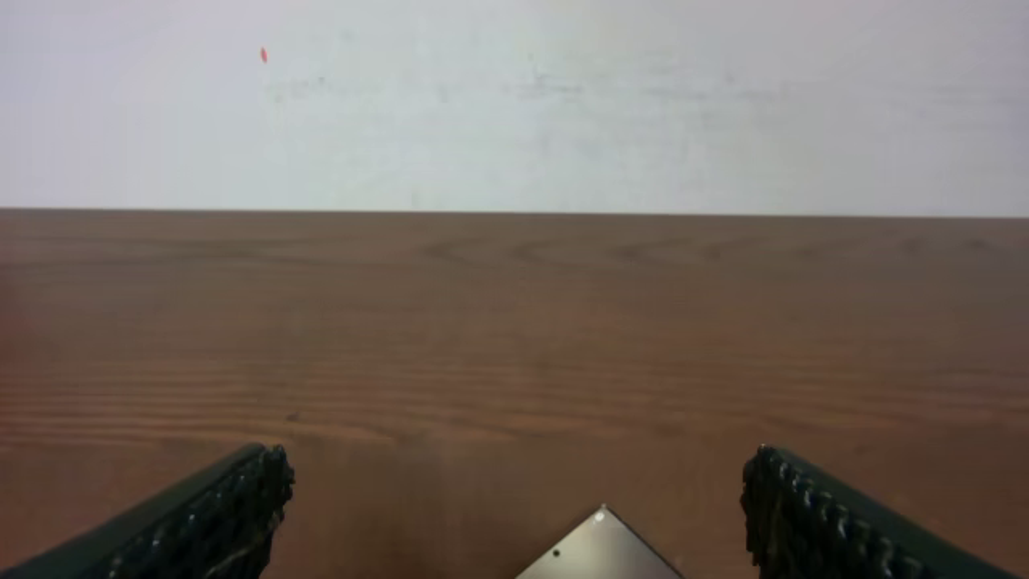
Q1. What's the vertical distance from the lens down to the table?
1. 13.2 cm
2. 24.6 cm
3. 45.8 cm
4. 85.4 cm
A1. 2. 24.6 cm

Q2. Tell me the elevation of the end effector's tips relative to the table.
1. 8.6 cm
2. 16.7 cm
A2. 2. 16.7 cm

